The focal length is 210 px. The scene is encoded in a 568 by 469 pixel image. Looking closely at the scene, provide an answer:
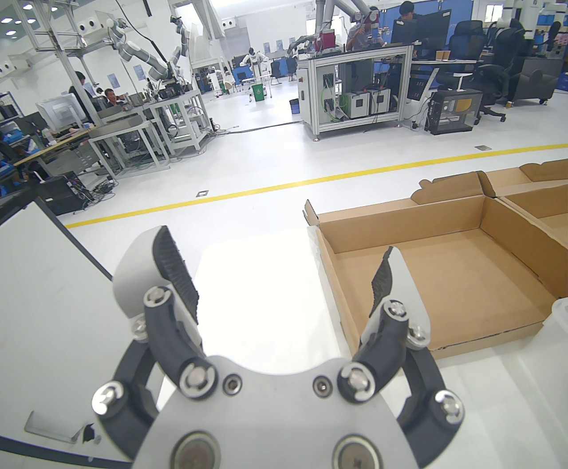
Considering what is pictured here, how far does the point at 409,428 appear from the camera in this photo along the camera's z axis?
0.183 feet

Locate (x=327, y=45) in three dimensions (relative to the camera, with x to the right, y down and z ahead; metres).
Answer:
(0.624, -2.402, 2.531)

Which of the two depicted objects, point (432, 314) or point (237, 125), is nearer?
point (432, 314)

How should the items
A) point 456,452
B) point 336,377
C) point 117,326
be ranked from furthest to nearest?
point 117,326 > point 456,452 > point 336,377

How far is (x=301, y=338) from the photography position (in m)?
0.300

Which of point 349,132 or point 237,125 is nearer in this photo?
point 349,132

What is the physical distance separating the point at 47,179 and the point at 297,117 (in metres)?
3.936

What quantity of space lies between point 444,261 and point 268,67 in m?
7.384

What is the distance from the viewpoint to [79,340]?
1.368 feet

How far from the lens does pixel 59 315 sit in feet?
1.263

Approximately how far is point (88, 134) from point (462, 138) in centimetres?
502.7

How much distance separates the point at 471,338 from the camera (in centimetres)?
25.1

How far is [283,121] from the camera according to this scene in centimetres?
386.3

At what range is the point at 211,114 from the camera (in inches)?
201.22

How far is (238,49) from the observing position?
5.622 meters

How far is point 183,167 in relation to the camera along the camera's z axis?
10.099 ft

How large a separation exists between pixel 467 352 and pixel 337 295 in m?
0.170

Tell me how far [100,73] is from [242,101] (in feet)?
10.500

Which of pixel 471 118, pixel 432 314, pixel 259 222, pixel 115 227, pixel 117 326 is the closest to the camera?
pixel 432 314

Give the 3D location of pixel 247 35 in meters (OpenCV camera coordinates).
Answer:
(-0.797, -5.356, 5.335)

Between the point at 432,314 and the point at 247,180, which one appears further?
the point at 247,180

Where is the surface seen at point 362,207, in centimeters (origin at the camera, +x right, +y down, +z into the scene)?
(25.0, -8.9, 61.7)

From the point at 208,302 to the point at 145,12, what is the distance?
19.534 ft
